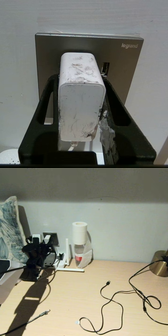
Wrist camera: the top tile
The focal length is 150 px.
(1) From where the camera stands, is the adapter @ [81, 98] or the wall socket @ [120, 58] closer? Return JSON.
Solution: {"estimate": "adapter"}
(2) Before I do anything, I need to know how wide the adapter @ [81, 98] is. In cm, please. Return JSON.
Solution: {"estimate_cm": 3.0}
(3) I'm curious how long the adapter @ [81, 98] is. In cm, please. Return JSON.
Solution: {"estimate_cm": 7.1}
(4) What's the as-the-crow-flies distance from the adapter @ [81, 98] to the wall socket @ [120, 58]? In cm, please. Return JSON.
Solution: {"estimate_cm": 6.1}
